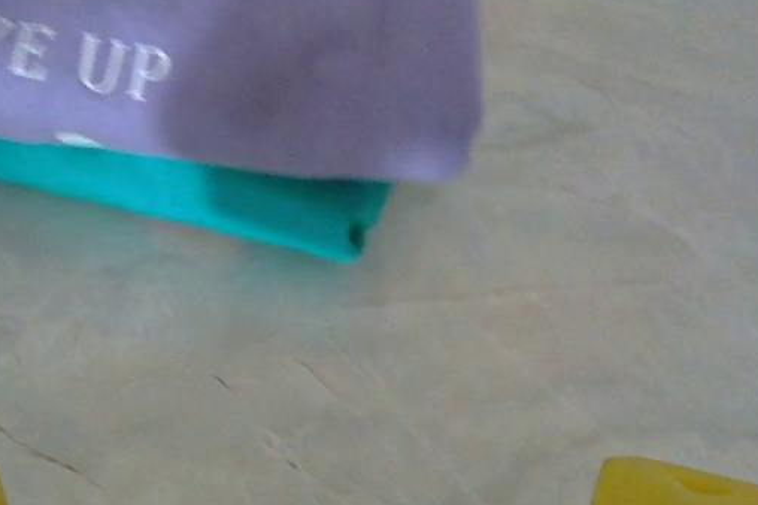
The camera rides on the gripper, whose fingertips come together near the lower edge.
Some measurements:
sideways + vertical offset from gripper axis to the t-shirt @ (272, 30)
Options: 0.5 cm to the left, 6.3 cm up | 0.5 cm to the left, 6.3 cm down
0.5 cm to the left, 6.3 cm up
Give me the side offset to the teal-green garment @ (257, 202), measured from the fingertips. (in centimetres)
1.0 cm to the left
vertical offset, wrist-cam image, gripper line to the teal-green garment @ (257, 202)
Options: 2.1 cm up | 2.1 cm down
2.1 cm up
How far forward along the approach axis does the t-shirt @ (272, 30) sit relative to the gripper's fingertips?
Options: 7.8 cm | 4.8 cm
7.8 cm
